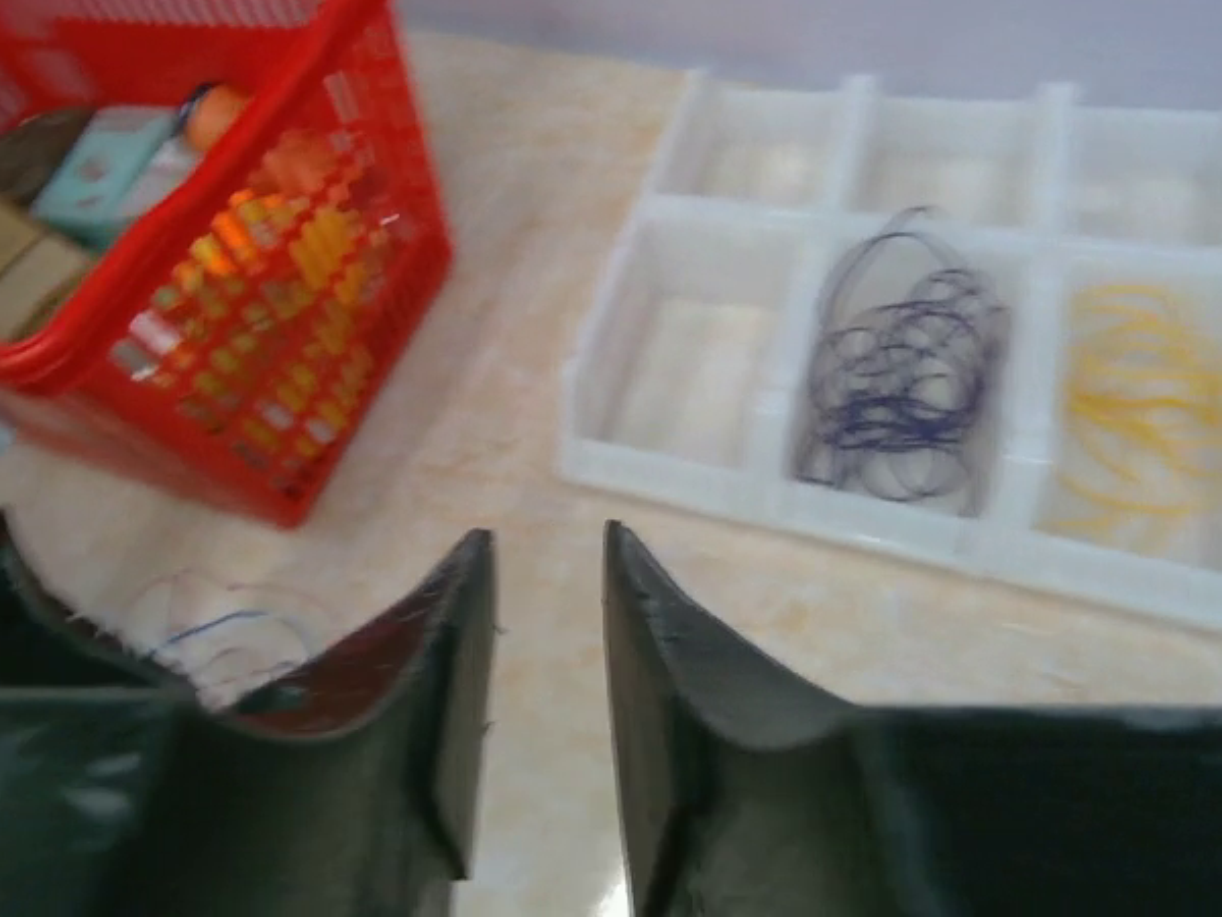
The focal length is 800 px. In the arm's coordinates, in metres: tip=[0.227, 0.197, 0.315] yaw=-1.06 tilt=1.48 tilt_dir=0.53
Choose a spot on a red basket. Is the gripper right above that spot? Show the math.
Red basket: at (225, 388)
Where the gripper would land: (685, 818)
Error right in the image ≈ -0.215 m
Error up in the image ≈ 0.191 m
Image right, in the arm's axes = (cos(yaw), sin(yaw)) = (cos(-1.06), sin(-1.06)) = (0.489, -0.872)
Image up, in the arm's axes = (-sin(yaw), cos(yaw)) = (0.872, 0.489)
Move = error right × image right + error up × image up = -0.215 × (0.489, -0.872) + 0.191 × (0.872, 0.489) = (0.061, 0.281) m
New position = tip + move = (0.227, 0.197) + (0.061, 0.281) = (0.288, 0.478) m
Length of the move = √(0.061² + 0.281²) = 0.288 m
Lined up (within 0.02 m)? 0.288 ≥ 0.02, so no
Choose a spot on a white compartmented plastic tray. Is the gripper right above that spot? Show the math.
White compartmented plastic tray: at (1062, 198)
Where the gripper would land: (685, 818)
Error right in the image ≈ 0.244 m
Error up in the image ≈ 0.297 m
Image right, in the arm's axes = (cos(yaw), sin(yaw)) = (cos(-1.06), sin(-1.06)) = (0.489, -0.872)
Image up, in the arm's axes = (-sin(yaw), cos(yaw)) = (0.872, 0.489)
Move = error right × image right + error up × image up = 0.244 × (0.489, -0.872) + 0.297 × (0.872, 0.489) = (0.378, -0.068) m
New position = tip + move = (0.227, 0.197) + (0.378, -0.068) = (0.605, 0.129) m
Length of the move = √(0.378² + (-0.068)²) = 0.384 m
Lined up (within 0.02 m)? 0.384 ≥ 0.02, so no
